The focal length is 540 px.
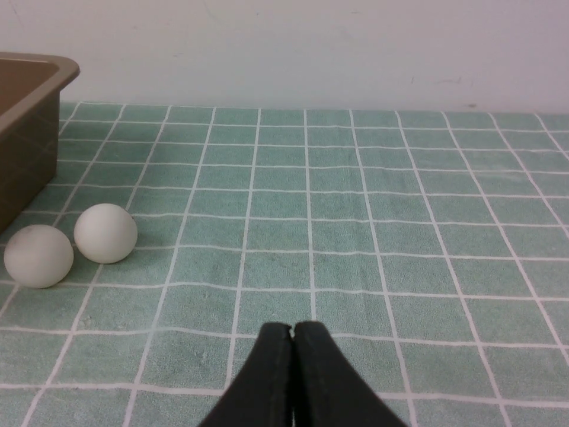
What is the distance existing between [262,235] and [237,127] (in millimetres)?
183

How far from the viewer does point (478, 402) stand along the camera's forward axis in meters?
0.290

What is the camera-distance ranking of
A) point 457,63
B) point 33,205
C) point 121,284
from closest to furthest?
point 121,284, point 33,205, point 457,63

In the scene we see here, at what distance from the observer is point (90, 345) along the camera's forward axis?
31.3cm

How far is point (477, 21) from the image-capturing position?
54.1 cm

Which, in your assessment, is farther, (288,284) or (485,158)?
(485,158)

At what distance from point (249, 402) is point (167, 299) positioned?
10.73 inches

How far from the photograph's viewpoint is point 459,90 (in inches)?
23.09

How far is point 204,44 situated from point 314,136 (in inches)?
5.95

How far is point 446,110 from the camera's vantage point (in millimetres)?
600

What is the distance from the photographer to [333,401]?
0.270ft

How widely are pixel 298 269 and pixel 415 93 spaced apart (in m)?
0.306

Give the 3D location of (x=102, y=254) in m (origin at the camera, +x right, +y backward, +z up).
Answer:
(-0.120, -0.354, -0.027)

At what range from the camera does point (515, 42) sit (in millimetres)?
554

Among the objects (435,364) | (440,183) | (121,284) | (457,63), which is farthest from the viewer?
(457,63)

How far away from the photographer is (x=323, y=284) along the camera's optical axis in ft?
1.186

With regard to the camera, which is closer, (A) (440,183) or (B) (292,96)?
(A) (440,183)

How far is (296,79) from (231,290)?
0.304 meters

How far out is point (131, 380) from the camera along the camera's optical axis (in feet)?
0.959

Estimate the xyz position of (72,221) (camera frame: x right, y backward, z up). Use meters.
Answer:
(-0.162, -0.410, -0.006)

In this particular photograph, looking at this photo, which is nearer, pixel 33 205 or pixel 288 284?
pixel 288 284

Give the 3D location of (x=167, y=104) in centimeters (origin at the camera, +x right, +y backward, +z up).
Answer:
(-13.1, -60.1, 12.1)

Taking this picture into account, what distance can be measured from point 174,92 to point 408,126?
254 mm
